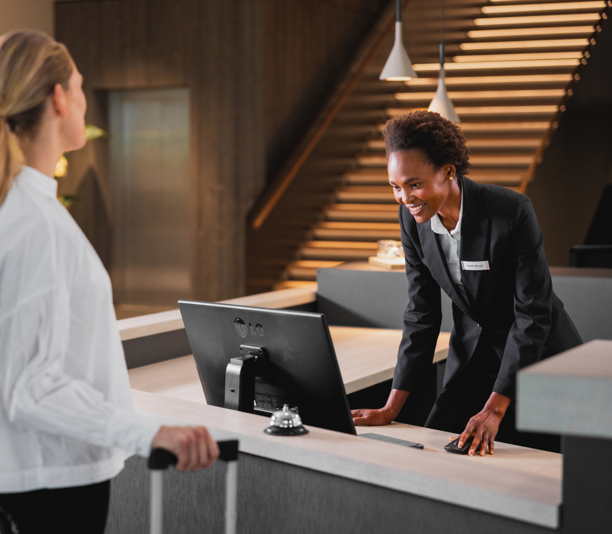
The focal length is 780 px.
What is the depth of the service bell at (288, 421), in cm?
159.2
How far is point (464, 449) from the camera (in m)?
1.967
